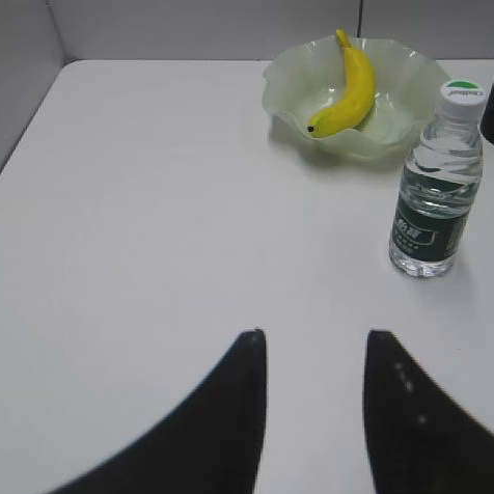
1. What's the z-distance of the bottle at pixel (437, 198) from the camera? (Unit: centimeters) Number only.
38.4
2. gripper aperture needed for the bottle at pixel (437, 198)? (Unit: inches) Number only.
2.3
